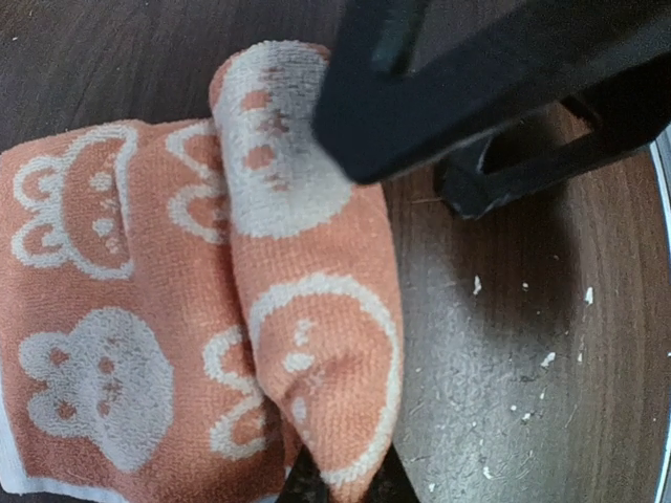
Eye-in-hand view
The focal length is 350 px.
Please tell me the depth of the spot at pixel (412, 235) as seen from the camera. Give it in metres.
About 0.117 m.
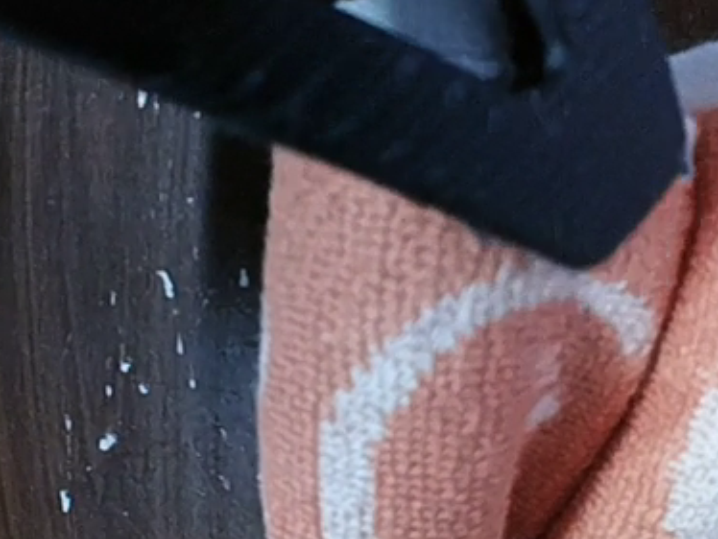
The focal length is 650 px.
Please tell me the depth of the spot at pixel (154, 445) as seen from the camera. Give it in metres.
About 0.137 m.
